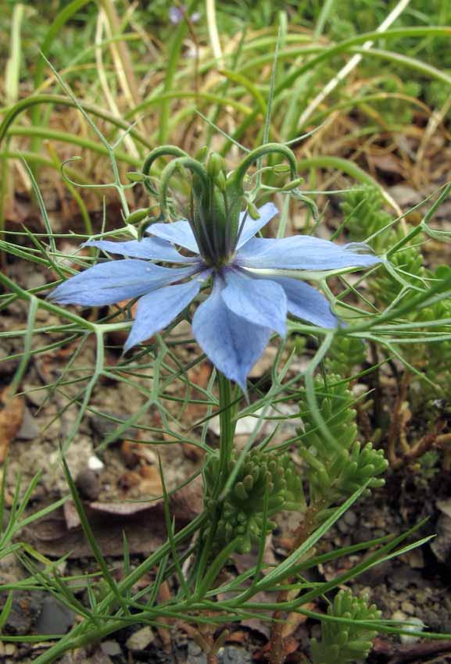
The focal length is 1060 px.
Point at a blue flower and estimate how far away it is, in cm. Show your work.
Pixel: (233, 290)
Edges: (52, 292), (378, 262)
Span in the image = √((378 - 52)² + (292 - 262)²) = 327 px
Physical span ≈ 4.2 cm
Distance from the camera = focal length · physical span / span in the image = 1060 · 4.2 / 327 = 13.6 cm
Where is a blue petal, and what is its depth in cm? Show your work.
Pixel: (117, 281)
Edges: (50, 294), (198, 267)
Span in the image = √((198 - 50)² + (294 - 267)²) = 150 px
Physical span ≈ 1.9 cm
Distance from the camera = focal length · physical span / span in the image = 1060 · 1.9 / 150 = 13.4 cm
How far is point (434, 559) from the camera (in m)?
0.184
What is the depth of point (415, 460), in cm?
18.6
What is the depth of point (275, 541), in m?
0.191
